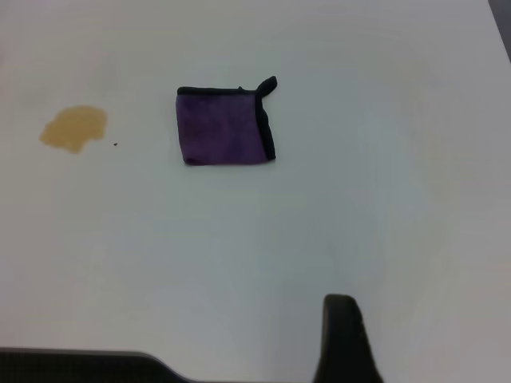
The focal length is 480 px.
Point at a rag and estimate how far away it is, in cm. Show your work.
Pixel: (224, 128)
Edge pixels: (178, 129), (267, 120)
Size in pixels = √((267 − 178)² + (129 − 120)²) = 89 px
Actual size ≈ 11.0 cm
Depth = focal length × actual size / size in pixels = 480 × 11.0 / 89 = 59.3 cm
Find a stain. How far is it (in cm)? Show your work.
Pixel: (73, 128)
Edge pixels: (52, 120), (104, 136)
Size in pixels = √((104 − 52)² + (136 − 120)²) = 54 px
Actual size ≈ 7.1 cm
Depth = focal length × actual size / size in pixels = 480 × 7.1 / 54 = 63.1 cm
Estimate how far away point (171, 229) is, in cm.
53.3
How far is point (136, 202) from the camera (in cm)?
55.0
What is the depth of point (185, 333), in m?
0.472
